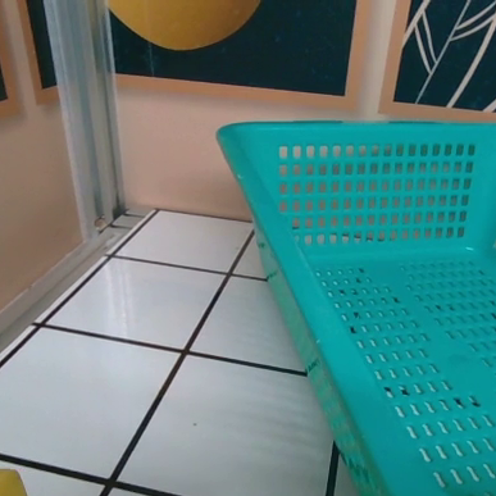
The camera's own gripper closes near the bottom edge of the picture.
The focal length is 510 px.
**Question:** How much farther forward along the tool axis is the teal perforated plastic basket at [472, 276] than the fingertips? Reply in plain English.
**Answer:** In the gripper's forward direction, the gap from the tips to the teal perforated plastic basket measures 30.9 centimeters.

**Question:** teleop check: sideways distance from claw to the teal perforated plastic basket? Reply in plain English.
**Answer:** Measured sideways from the fingers, the position of the teal perforated plastic basket is 16.0 centimeters right.

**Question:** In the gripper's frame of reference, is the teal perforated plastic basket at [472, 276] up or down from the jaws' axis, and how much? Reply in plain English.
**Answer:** The up/down offset of the teal perforated plastic basket at [472, 276] from the tool axis, in the end effector's frame, is 8.4 centimeters down.

